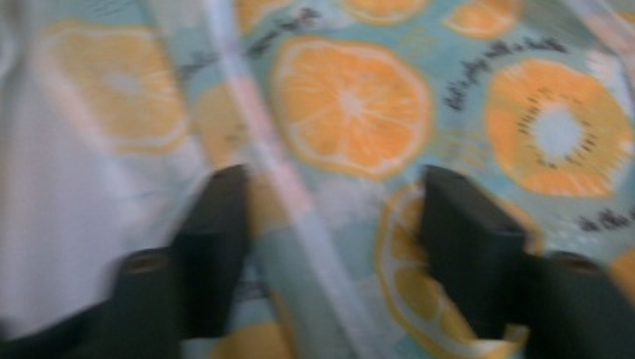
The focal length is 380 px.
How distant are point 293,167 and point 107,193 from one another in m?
0.055

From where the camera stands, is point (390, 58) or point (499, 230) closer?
point (499, 230)

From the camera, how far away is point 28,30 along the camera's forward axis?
0.422ft

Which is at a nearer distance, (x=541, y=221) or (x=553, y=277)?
(x=553, y=277)

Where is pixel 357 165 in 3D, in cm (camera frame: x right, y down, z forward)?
(1.2, -0.4, 11.5)

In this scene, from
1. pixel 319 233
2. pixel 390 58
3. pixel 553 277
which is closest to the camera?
pixel 553 277

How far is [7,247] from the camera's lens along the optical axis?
0.102 metres

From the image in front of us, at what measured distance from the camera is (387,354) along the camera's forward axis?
0.095 meters

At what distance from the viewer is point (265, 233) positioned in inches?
4.18

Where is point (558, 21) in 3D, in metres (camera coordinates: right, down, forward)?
(0.086, -0.056, 0.138)

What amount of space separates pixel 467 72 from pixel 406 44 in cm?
2.2

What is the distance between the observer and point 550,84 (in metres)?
0.129

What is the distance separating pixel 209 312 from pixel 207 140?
6.1cm

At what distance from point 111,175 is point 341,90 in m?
0.076

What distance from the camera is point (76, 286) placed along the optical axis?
100 mm

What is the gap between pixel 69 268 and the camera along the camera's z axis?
0.332 ft

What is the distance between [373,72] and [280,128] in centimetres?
3.7

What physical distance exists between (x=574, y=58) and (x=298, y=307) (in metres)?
0.124

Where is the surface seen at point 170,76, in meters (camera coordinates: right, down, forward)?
(-0.049, -0.034, 0.124)

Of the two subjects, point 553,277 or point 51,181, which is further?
point 51,181

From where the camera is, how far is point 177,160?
0.113 meters

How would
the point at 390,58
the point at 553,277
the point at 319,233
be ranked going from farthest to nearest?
the point at 390,58 → the point at 319,233 → the point at 553,277

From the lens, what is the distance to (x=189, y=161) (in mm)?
114
